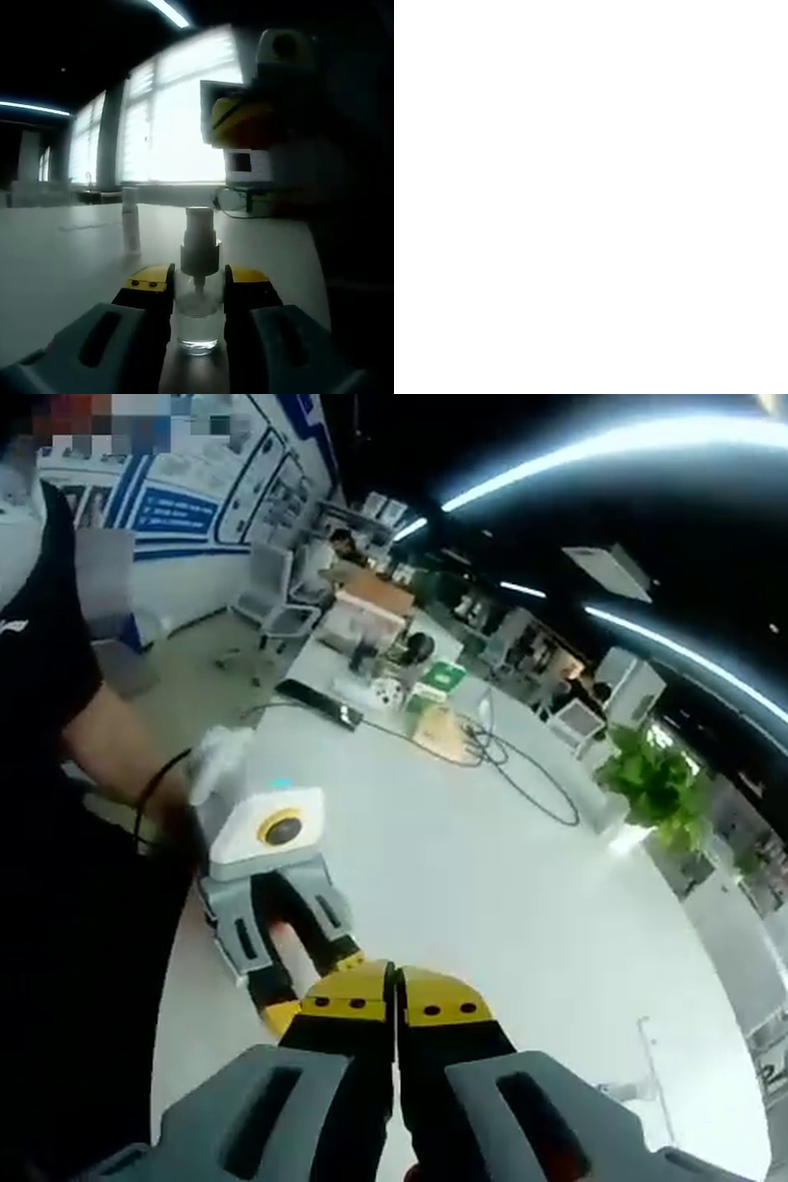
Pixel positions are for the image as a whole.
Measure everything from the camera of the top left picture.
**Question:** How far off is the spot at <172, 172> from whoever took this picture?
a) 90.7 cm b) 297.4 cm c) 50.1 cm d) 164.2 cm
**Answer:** d) 164.2 cm

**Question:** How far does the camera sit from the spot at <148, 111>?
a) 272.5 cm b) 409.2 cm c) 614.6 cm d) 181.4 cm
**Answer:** d) 181.4 cm

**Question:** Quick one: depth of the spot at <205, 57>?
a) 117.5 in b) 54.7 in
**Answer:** b) 54.7 in

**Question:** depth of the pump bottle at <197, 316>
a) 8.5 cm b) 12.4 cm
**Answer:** a) 8.5 cm

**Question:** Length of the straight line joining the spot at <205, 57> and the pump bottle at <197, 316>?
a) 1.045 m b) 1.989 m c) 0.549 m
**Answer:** b) 1.989 m

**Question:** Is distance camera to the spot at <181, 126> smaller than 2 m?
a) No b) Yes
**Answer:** b) Yes

